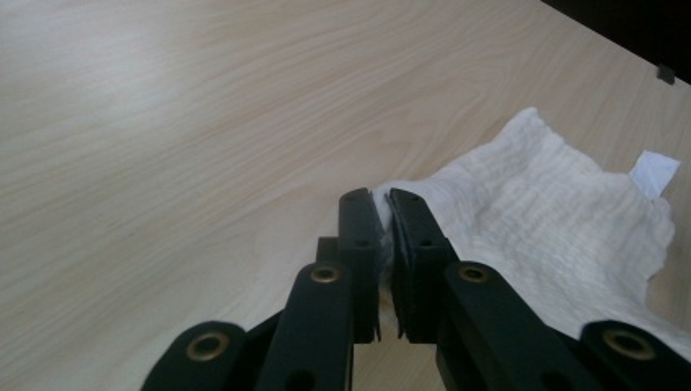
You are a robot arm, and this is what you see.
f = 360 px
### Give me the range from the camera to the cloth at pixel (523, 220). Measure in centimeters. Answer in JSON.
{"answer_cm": 22.5}

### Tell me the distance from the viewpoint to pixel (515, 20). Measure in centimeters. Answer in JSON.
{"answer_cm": 45.0}

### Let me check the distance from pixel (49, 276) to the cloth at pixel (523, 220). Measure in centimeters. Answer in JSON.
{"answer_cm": 25.4}

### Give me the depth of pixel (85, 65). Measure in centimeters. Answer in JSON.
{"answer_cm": 22.9}

